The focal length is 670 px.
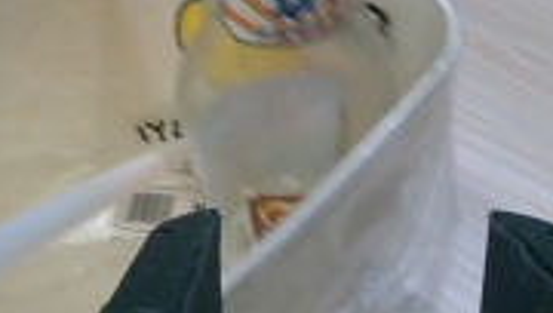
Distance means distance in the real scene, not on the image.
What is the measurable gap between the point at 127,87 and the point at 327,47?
165 mm

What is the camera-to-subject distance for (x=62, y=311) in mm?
284

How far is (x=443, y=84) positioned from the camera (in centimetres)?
16.5

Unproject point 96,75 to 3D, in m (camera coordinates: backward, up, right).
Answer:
(-0.288, 0.034, -0.075)

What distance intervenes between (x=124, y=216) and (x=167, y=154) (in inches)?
1.48

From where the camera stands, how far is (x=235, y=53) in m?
0.160

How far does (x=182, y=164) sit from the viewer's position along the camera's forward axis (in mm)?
326

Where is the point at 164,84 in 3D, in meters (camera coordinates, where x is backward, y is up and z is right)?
(-0.312, 0.032, -0.051)

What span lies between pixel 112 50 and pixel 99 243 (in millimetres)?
87

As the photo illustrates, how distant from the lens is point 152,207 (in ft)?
1.031

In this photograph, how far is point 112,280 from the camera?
0.294m

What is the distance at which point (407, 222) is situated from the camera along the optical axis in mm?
190

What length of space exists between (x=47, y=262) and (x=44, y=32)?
0.329 feet

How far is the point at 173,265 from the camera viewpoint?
0.085 m

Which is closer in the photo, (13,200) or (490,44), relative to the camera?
(13,200)

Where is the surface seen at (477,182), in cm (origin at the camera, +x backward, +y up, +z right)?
(-31.5, -1.3, 9.6)

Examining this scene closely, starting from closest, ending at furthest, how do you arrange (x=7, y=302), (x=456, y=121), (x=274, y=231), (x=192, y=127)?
1. (x=274, y=231)
2. (x=192, y=127)
3. (x=7, y=302)
4. (x=456, y=121)

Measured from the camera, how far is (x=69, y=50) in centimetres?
27.1

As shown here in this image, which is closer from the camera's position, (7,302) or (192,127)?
(192,127)

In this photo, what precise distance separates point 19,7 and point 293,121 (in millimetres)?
133

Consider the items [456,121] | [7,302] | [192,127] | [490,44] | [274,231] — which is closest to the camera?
[274,231]

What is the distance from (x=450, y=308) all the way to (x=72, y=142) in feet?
0.582
